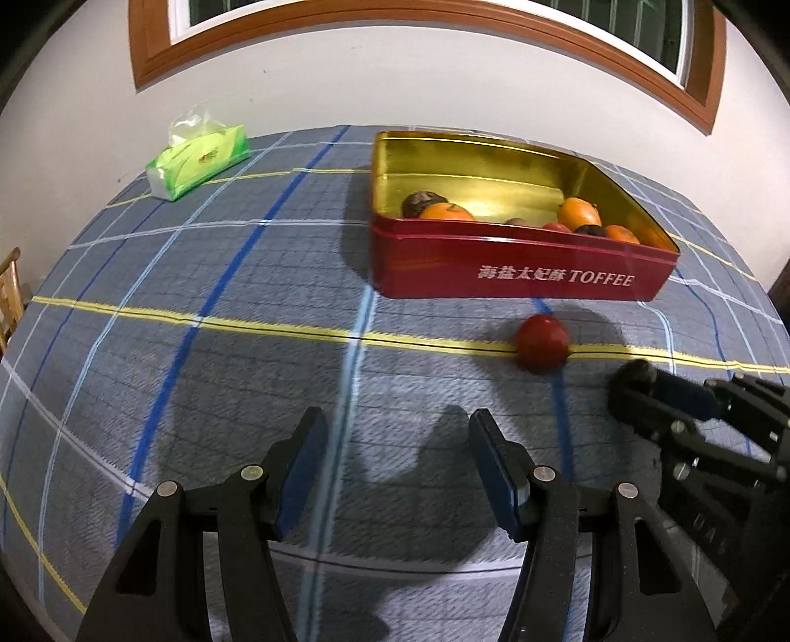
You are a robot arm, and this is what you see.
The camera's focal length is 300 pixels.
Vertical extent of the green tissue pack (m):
0.056
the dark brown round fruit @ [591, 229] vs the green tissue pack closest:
dark brown round fruit
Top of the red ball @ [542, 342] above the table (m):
0.023
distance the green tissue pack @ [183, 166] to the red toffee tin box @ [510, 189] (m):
0.381
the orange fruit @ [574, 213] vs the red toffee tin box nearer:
orange fruit
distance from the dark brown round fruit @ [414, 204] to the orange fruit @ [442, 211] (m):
0.039
